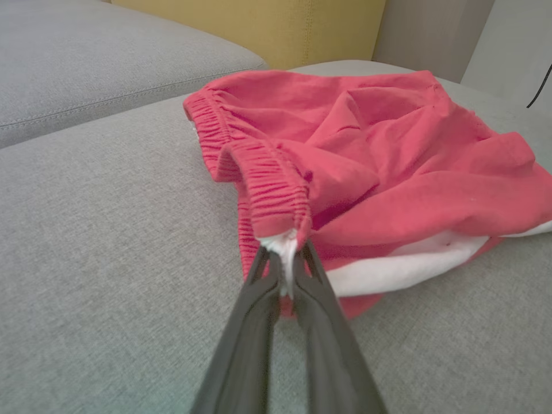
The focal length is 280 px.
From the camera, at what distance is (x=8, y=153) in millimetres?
220

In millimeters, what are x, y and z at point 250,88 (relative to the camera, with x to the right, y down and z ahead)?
(-20, -95, 228)

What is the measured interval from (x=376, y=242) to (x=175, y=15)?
1.026 meters

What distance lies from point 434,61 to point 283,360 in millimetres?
853

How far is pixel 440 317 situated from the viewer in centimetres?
13.6

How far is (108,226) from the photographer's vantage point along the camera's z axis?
0.532 ft

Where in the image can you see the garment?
(378, 166)

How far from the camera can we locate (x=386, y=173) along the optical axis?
0.195 meters

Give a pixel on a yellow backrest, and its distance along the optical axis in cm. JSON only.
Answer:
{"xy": [273, 23], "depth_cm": 63.1}

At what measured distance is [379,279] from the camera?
5.33 inches

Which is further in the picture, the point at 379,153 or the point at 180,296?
the point at 379,153

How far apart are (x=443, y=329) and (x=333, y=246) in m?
0.067

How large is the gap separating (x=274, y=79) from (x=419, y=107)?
131 millimetres

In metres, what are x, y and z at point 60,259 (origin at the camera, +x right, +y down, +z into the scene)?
(-0.111, 0.027, 0.144)

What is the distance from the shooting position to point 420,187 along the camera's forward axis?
17.3 centimetres

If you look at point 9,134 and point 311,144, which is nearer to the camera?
point 311,144

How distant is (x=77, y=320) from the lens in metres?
0.121

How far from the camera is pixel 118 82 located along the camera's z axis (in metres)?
0.449

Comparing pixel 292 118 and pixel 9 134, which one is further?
pixel 9 134
